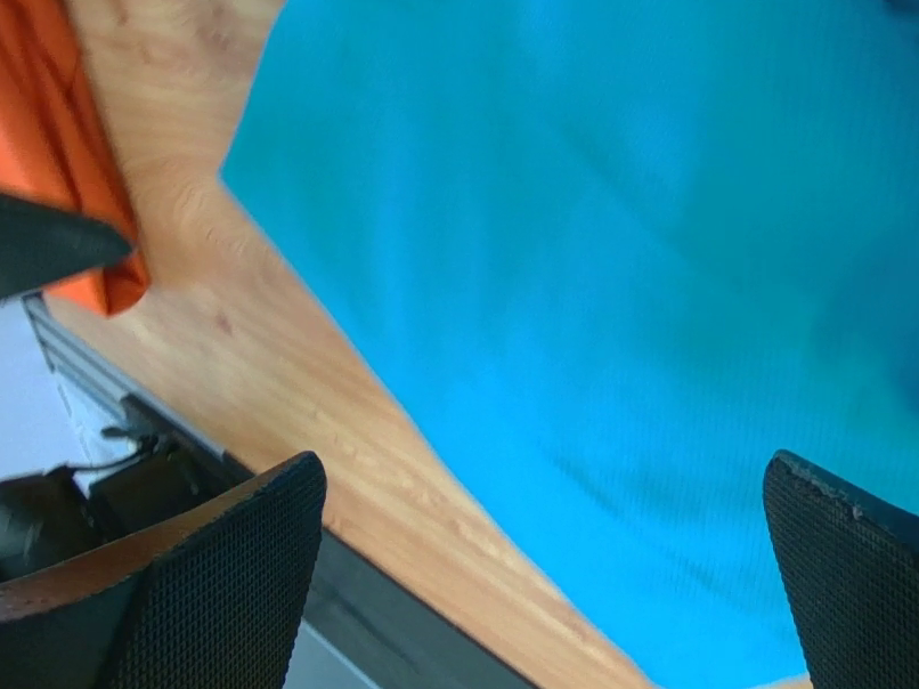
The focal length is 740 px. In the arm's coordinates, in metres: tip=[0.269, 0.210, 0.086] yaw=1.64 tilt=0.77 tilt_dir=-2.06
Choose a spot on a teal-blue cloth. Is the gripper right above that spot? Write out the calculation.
Teal-blue cloth: at (705, 215)
Where the gripper would land: (675, 369)
Gap right in the picture ≈ 0.005 m
Gap up in the picture ≈ 0.040 m
Picture right, in the arm's axes = (cos(yaw), sin(yaw)) = (cos(1.64), sin(1.64)) = (-0.069, 0.998)
Picture up, in the arm's axes = (-sin(yaw), cos(yaw)) = (-0.998, -0.069)
Move = gap right × picture right + gap up × picture up = 0.005 × (-0.069, 0.998) + 0.040 × (-0.998, -0.069) = (-0.040, 0.002) m
Goal = tip + move = (0.269, 0.210) + (-0.040, 0.002) = (0.229, 0.212) m
Length of the move = √((-0.040)² + 0.002²) = 0.040 m
Lined up (within 0.02 m)? 0.040 ≥ 0.02, so no
